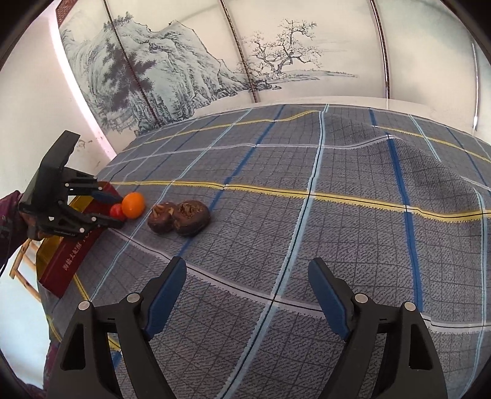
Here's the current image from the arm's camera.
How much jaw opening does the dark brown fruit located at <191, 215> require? 3.8 cm
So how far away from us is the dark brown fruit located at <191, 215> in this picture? 18.3 cm
